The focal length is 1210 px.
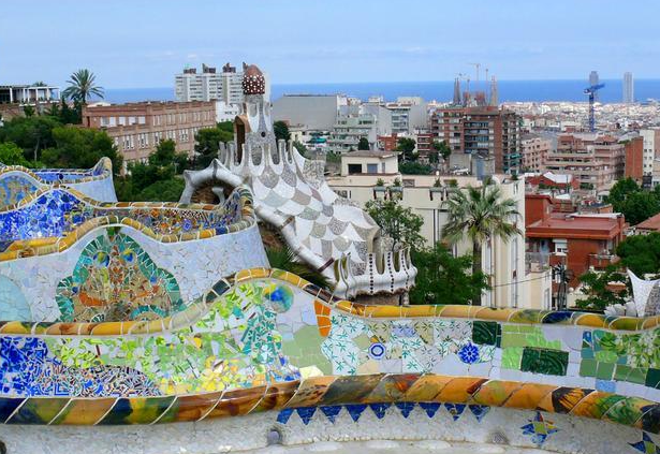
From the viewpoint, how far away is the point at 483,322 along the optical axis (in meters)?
8.37

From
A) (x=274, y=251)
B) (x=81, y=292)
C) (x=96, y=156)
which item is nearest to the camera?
(x=81, y=292)

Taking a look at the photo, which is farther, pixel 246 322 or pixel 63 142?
pixel 63 142

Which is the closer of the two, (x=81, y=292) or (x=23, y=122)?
(x=81, y=292)

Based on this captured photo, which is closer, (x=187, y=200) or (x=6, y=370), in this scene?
(x=6, y=370)

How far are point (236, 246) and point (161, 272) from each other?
1061 mm

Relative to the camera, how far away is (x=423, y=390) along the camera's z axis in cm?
779

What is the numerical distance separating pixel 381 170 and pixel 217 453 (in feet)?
123

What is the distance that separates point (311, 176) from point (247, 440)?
15.3 metres

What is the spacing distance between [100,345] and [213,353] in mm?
714

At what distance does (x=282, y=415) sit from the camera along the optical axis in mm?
7803

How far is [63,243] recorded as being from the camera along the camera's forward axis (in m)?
10.3

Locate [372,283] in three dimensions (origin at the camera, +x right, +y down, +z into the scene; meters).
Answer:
(0.76, 1.01, 21.48)

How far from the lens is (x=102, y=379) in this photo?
25.1 ft

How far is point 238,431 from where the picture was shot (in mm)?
7690

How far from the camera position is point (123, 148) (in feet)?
261

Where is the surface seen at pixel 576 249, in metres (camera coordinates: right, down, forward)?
(10.31, 0.94, 50.33)

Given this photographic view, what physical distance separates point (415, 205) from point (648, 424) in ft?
83.1

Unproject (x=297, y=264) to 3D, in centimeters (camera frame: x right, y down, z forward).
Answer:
(-56, 65, 2112)

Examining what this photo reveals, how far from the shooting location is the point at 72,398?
753 cm

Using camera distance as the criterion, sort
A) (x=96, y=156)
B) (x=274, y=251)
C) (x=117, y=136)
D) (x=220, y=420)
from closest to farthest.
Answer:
(x=220, y=420)
(x=274, y=251)
(x=96, y=156)
(x=117, y=136)

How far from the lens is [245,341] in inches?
316

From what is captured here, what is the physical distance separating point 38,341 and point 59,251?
2670mm
